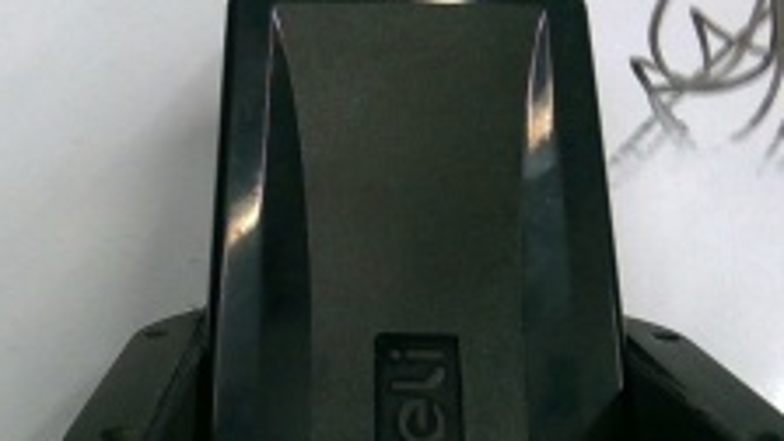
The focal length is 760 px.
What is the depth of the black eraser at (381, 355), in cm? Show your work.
True span ≈ 4.5 cm
Opposite edges: (211, 355), (621, 355)
Span in pixels = 621 − 211 = 410 px
Distance from the camera = focal length × true span ÷ span in pixels = 760 × 4.5 ÷ 410 = 8.3 cm
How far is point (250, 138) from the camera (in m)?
0.090
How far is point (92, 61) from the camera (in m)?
0.144
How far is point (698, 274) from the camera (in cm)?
12.7
